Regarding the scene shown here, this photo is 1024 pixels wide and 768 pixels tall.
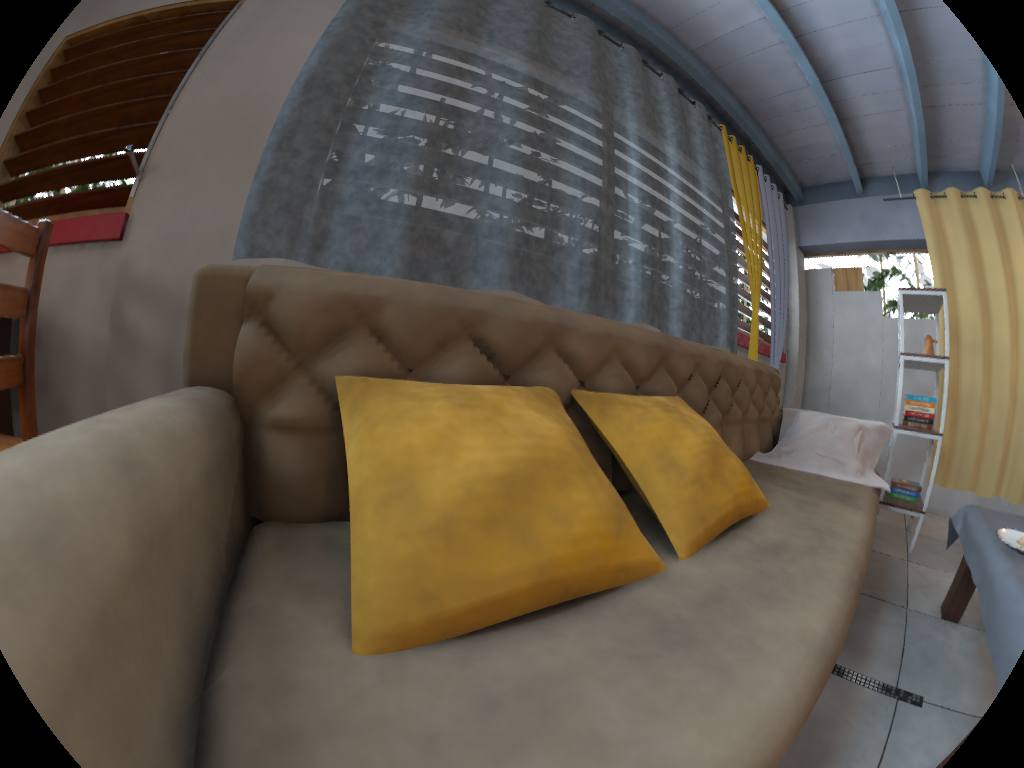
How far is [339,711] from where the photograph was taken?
153 millimetres

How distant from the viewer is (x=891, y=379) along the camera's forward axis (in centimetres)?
142.6

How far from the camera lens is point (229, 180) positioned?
0.540 metres

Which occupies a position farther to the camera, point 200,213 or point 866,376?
point 866,376

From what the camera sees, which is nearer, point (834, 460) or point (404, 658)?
point (404, 658)

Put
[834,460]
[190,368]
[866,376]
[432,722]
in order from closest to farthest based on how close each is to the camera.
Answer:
[432,722] < [190,368] < [834,460] < [866,376]

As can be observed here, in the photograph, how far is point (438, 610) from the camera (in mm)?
270

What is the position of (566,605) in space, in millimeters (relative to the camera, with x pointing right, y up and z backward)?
(62, -253, -338)

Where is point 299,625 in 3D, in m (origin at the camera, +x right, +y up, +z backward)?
(-0.205, -0.233, -0.233)

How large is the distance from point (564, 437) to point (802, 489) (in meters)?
0.836

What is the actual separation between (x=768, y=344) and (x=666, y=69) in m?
1.810

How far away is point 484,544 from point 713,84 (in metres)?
2.218

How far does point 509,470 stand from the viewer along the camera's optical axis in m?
0.390

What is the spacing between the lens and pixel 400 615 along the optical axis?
25.5 cm

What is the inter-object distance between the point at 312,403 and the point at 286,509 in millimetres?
170

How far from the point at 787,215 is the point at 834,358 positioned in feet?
3.944

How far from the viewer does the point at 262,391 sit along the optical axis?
444 mm

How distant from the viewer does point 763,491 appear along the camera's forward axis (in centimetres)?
73.7

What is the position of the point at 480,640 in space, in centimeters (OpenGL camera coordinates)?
(-3.0, -24.7, -27.1)

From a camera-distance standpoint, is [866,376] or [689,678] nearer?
[689,678]

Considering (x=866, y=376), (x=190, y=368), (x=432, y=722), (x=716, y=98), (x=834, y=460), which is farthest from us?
(x=866, y=376)

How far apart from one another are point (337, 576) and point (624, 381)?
0.695m

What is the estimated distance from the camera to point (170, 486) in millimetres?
183
